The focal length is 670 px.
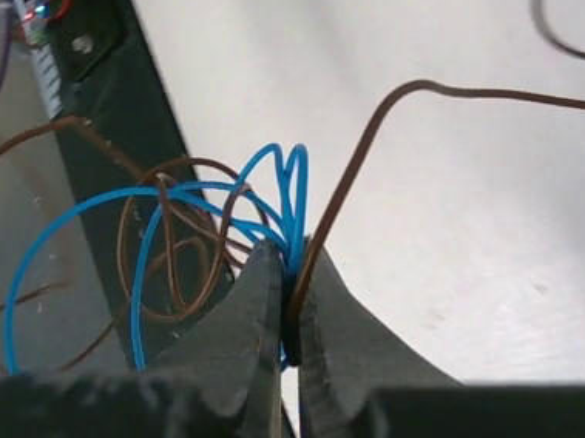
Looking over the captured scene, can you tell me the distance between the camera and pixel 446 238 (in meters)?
0.319

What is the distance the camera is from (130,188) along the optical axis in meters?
0.470

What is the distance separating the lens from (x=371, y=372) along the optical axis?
0.255 feet

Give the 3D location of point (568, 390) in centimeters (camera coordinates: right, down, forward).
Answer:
(1.4, 0.9, 3.4)

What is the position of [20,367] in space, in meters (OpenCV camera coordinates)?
(-0.239, 0.130, 0.596)

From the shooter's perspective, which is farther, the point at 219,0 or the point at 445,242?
the point at 219,0

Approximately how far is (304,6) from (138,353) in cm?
26.8

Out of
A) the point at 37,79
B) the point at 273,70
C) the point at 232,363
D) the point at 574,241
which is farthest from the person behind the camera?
the point at 37,79

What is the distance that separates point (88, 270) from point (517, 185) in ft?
1.121

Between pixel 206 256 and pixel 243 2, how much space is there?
0.523 feet

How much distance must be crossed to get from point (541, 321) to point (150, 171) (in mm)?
271

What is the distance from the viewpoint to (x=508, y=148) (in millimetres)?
295

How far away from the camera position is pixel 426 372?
0.077 meters

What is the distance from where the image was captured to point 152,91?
1.471 ft

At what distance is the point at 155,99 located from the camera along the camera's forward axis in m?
0.447

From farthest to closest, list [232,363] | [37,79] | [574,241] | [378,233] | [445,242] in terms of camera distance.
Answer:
[37,79]
[378,233]
[445,242]
[574,241]
[232,363]

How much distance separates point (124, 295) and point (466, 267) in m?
0.269

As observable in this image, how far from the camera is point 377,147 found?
1.110 ft

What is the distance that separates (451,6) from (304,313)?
0.244m

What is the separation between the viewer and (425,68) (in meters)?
0.316

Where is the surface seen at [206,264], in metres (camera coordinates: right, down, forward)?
(-0.055, 0.028, 0.428)

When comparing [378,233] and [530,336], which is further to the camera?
[378,233]

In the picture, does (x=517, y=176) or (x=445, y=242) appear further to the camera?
(x=445, y=242)
